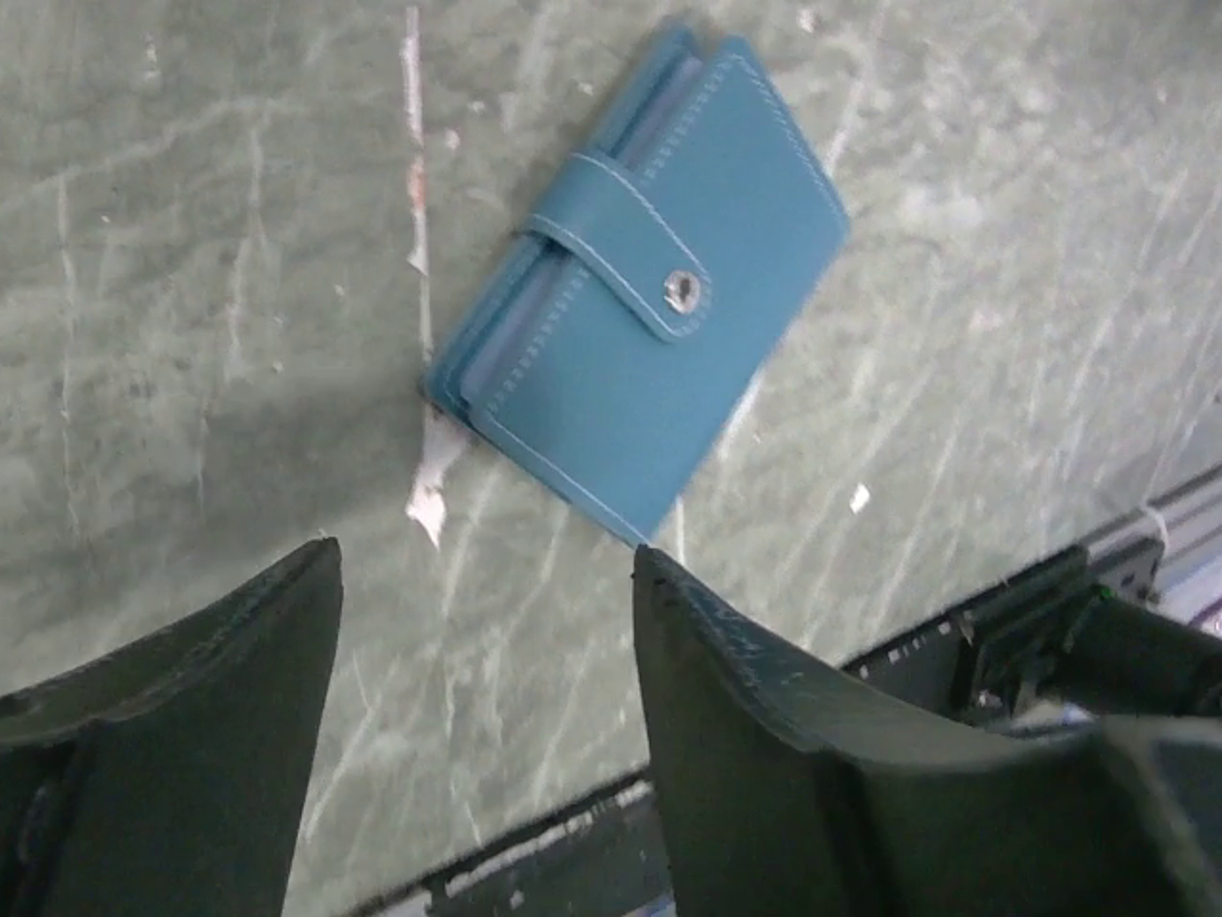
The camera is separated from the card holder by 0.183 m.
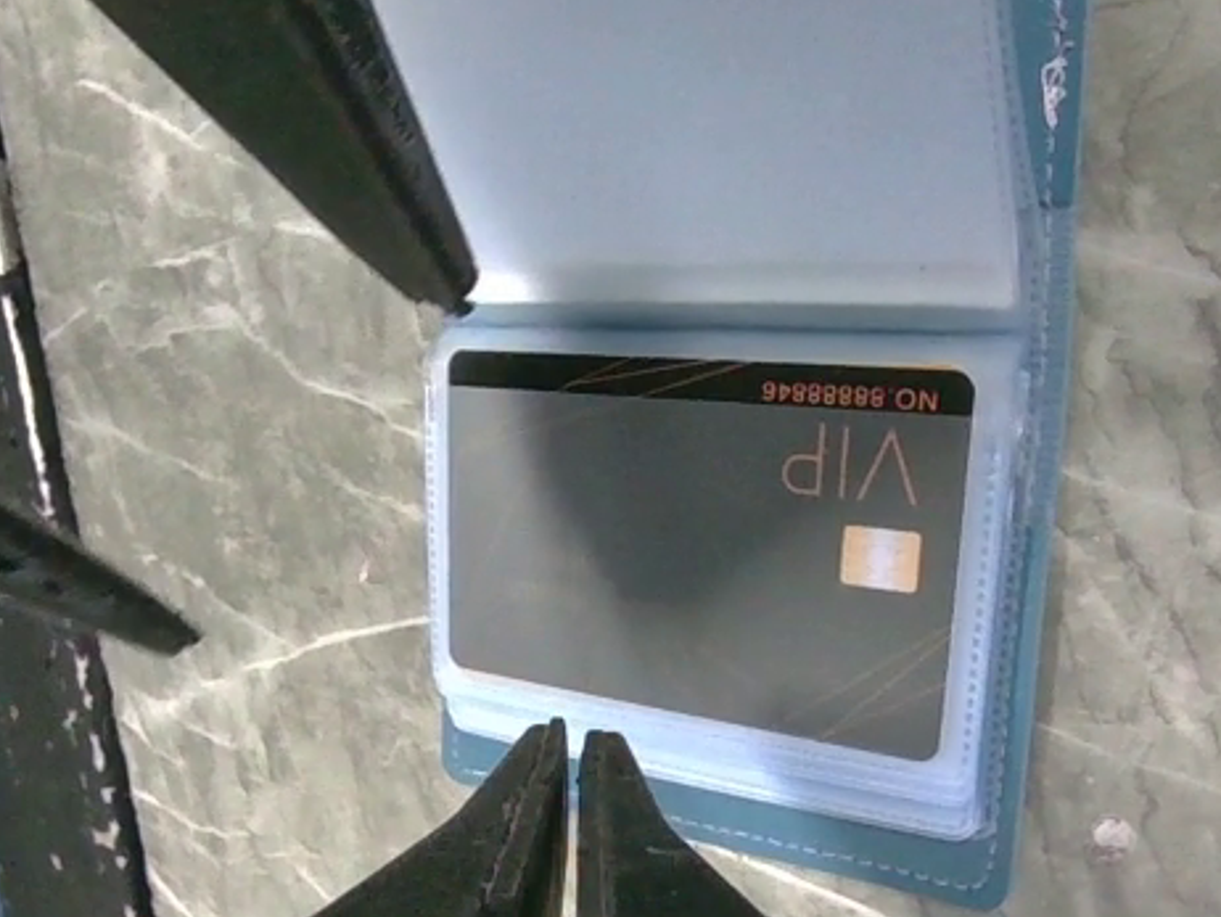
The camera is separated from the thin credit card by 0.171 m.
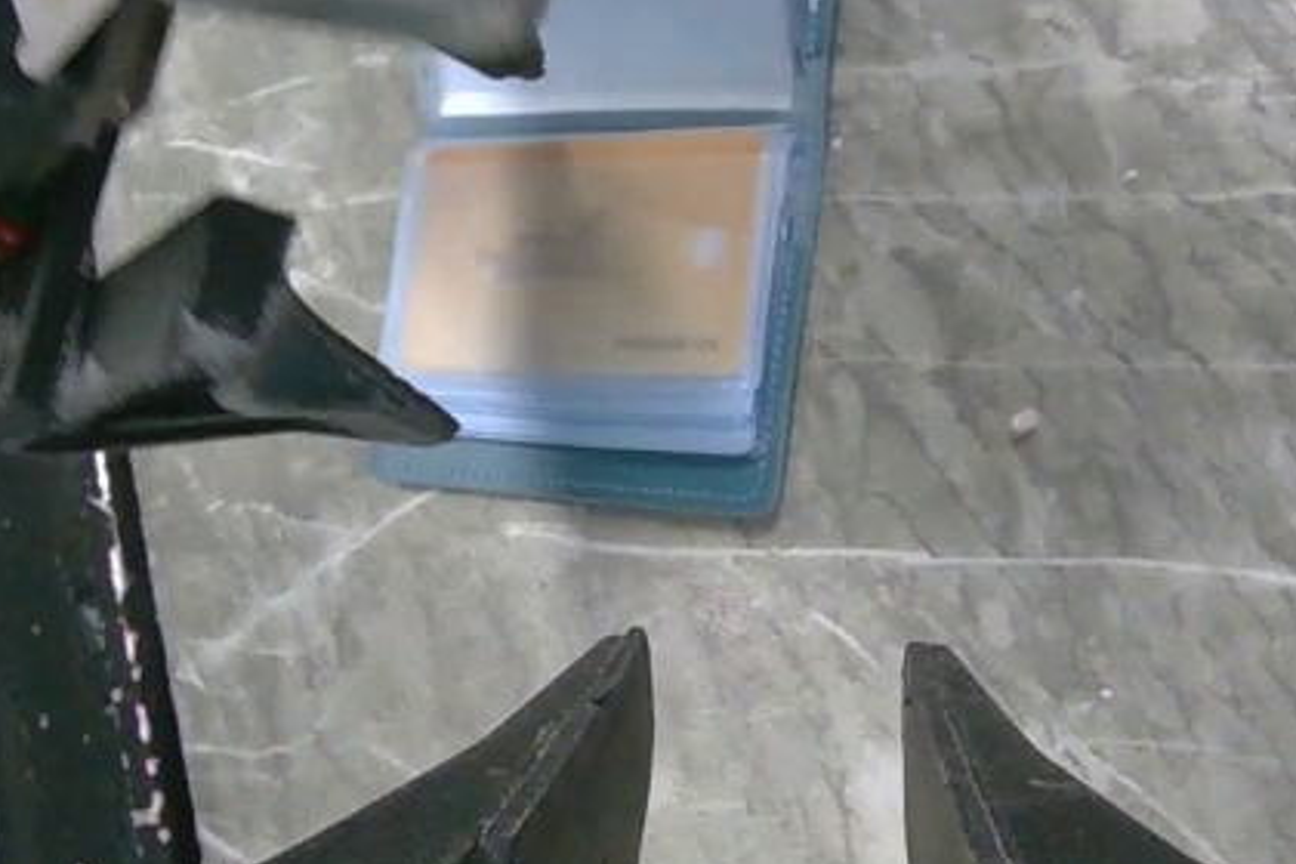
The camera is separated from the card at (581, 263) by 0.294 m.
